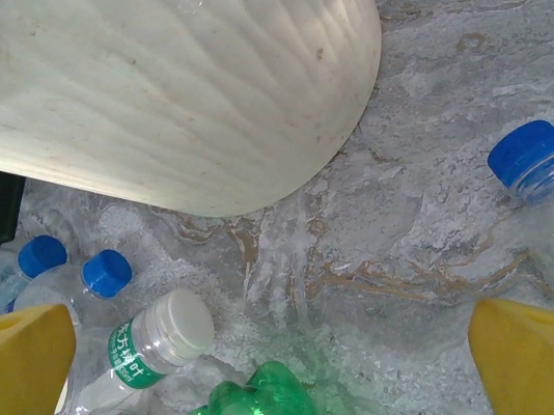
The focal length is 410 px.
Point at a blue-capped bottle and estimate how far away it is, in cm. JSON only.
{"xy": [544, 168], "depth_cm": 15.8}
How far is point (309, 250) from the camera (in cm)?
23.7
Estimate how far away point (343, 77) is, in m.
0.208
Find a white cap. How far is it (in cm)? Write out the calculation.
Position in the image: (179, 324)
Opposite edges: (161, 298), (199, 354)
Apparent size = √((199 − 161)² + (354 − 298)²) = 68 px
True size ≈ 3.7 cm
Depth = focal length × true size ÷ apparent size = 410 × 3.7 ÷ 68 = 22.3 cm
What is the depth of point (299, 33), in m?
0.166
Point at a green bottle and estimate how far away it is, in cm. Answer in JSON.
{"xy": [274, 393], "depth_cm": 18.3}
